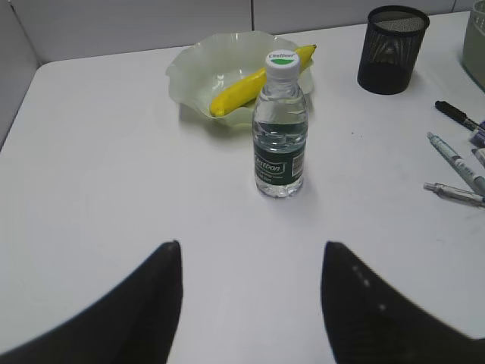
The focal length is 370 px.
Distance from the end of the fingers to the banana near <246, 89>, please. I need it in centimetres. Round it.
Something like 44 cm.
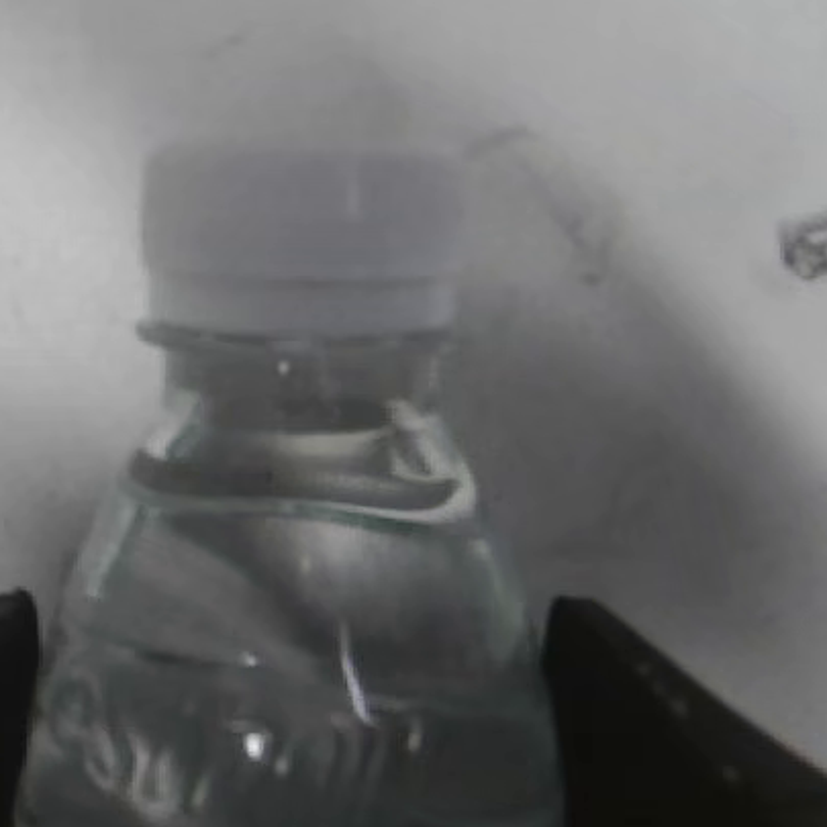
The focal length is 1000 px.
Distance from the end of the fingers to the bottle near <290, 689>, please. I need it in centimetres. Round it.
Something like 2 cm.
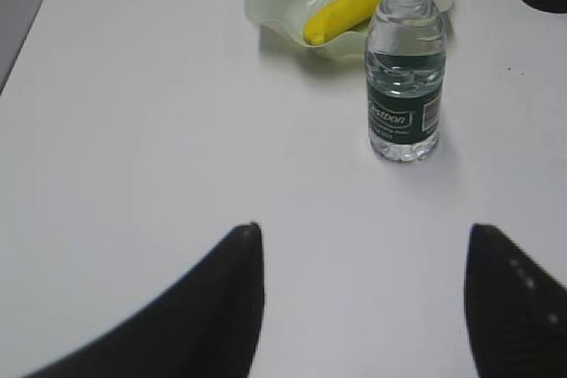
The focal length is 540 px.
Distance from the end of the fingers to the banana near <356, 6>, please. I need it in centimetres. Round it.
Something like 44 cm.
